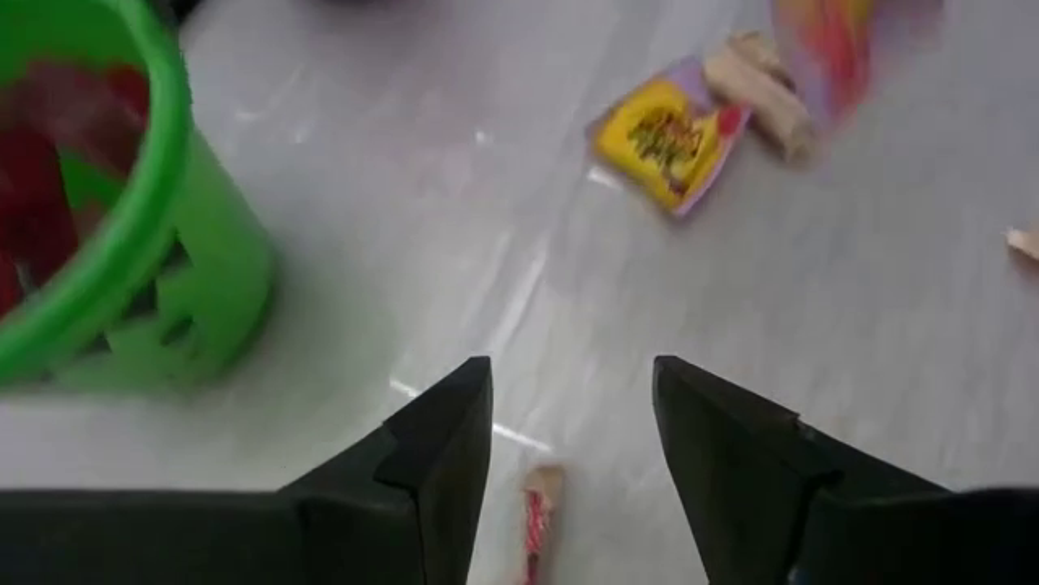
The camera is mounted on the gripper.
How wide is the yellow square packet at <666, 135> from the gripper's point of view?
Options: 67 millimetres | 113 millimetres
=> 67 millimetres
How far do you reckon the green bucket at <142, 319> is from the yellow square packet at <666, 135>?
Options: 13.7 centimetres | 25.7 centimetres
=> 25.7 centimetres
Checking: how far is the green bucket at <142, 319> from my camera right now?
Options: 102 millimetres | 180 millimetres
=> 180 millimetres
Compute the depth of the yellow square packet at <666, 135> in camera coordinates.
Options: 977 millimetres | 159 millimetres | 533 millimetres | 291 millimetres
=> 291 millimetres
